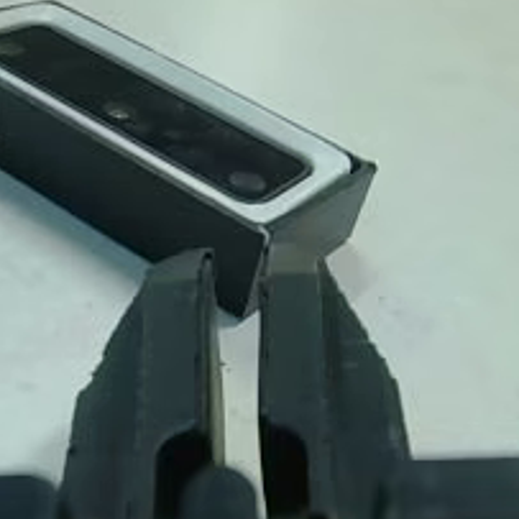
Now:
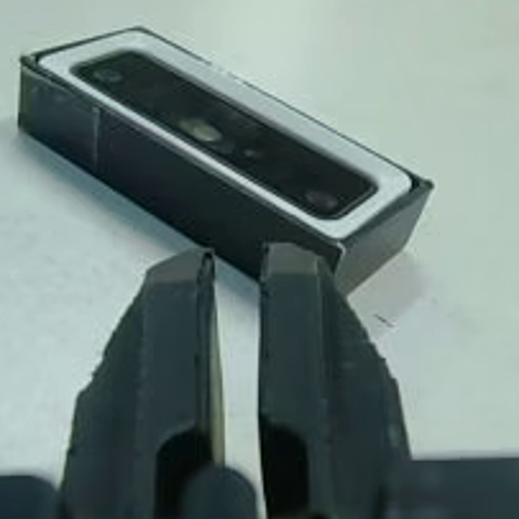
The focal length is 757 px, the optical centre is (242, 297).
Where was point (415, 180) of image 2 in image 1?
[356, 161]
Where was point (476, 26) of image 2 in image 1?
[434, 19]
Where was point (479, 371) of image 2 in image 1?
[430, 376]
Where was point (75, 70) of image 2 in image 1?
out of view
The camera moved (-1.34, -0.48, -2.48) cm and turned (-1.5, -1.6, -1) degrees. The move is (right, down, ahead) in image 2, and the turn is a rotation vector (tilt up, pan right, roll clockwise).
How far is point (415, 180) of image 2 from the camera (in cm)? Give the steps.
In image 1: (356, 161)
Lens distortion: small
Corrected for the turn = (356, 161) rotated by (1.5, 1.6, 1) degrees = (381, 142)
Parallax in y = 142 − 180 = -38 px
Pixels from centre = 142 − 297 = -155 px
Depth = (focal length × move down − pixels from centre × move ahead) / parallax = (757 × (-0.48) − (-155) × (-2.48)) / (-38) = (-363.36 − 384.4) / (-38) = -747.76 / (-38) = 19.7 cm
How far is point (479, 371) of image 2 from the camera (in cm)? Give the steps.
In image 1: (430, 376)
Lens distortion: small
Corrected for the turn = (430, 376) rotated by (1.5, 1.6, 1) degrees = (451, 360)
Parallax in x = 451 − 479 = -28 px
Pixels from centre = 451 − 242 = 209 px
Depth = (focal length × move right − pixels from centre × move ahead) / parallax = (757 × (-1.34) − 209 × (-2.48)) / (-28) = (-1014.38 − (-518.32)) / (-28) = -496.06 / (-28) = 17.7 cm
